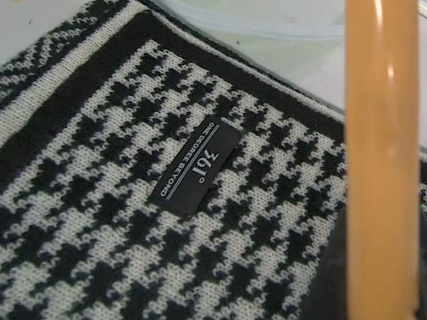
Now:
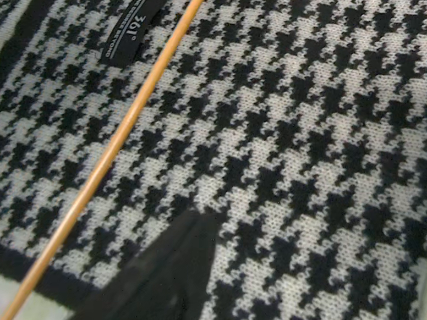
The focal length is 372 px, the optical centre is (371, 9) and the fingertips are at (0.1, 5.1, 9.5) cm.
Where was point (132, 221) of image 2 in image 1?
out of view
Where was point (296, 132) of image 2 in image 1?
out of view
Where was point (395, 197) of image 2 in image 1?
out of view
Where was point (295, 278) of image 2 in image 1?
out of view
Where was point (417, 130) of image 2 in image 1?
out of view
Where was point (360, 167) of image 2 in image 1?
out of view
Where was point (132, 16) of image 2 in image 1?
[201, 149]
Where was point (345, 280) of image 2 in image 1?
out of view
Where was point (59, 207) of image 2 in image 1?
out of view
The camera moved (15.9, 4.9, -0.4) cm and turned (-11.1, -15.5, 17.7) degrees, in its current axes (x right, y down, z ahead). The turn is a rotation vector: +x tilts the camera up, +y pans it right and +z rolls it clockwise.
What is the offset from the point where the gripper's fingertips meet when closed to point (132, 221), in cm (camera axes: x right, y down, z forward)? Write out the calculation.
Match in image 1: out of view, so can't triangulate
Depth: about 21.3 cm
Right of the camera: about -13.8 cm
Down from the camera: about 11.3 cm
From the fingertips = (right, down, depth) - fingertips = (-13.8, 11.3, 21.3) - (0.1, 5.1, 9.5) = (-13.9, 6.2, 11.8) cm
Between the fingers? no
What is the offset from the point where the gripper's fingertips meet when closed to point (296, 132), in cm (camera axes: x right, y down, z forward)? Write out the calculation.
Match in image 1: out of view, so can't triangulate
Depth: about 22.0 cm
Right of the camera: about -4.5 cm
Down from the camera: about 6.8 cm
From the fingertips = (right, down, depth) - fingertips = (-4.5, 6.8, 22.0) - (0.1, 5.1, 9.5) = (-4.6, 1.7, 12.5) cm
Between the fingers? no
